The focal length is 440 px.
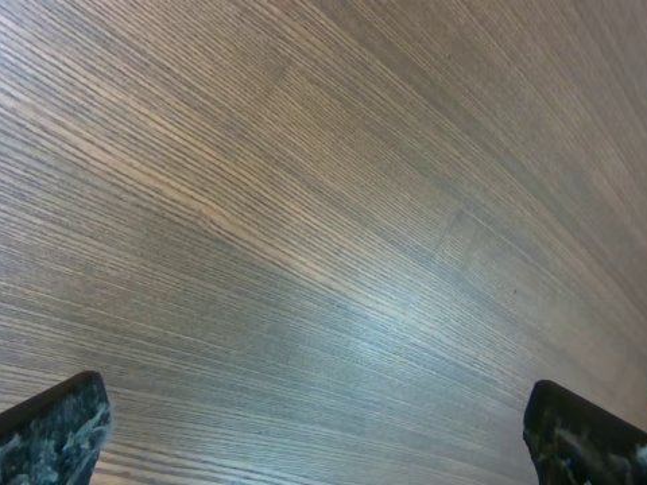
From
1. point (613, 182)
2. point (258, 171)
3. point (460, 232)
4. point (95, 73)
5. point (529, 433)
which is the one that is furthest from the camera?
point (613, 182)

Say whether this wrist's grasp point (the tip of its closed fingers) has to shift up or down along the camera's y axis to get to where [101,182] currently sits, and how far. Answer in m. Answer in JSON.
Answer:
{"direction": "up", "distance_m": 0.062}

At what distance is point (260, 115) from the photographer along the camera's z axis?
0.760 feet

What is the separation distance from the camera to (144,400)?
0.761 ft

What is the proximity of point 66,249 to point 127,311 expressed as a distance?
0.042 m

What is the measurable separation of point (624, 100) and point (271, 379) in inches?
15.65

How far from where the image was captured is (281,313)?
0.263 m

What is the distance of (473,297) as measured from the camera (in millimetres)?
349

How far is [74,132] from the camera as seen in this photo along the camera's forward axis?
7.52 inches

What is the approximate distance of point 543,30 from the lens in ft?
1.070

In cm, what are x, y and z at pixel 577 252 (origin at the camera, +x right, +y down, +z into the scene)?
(24.1, 1.0, 41.3)

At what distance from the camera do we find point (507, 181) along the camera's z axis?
340 millimetres

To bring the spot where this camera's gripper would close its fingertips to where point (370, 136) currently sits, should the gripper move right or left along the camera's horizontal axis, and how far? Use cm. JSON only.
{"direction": "right", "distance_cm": 3.0}

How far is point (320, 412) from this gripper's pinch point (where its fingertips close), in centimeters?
21.6

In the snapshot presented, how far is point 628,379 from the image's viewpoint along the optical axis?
1.744 ft

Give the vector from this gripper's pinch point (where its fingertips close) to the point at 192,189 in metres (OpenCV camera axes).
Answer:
(-0.066, -0.061, 0.127)

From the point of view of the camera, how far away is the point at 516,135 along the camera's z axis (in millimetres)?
334

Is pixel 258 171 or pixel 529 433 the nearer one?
pixel 529 433

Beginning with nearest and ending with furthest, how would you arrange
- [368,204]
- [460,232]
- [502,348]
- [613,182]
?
[368,204]
[460,232]
[502,348]
[613,182]

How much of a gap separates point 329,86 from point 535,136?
19.3 centimetres

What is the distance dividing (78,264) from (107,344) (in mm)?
43

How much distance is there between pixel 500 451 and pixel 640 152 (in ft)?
1.072

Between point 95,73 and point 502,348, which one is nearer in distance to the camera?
point 95,73

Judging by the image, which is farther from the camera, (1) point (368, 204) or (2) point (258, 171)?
(1) point (368, 204)

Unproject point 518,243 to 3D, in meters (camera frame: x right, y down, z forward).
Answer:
(0.162, 0.001, 0.364)

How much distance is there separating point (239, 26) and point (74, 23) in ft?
0.240

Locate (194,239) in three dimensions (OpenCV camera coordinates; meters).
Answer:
(-0.067, -0.002, 0.227)
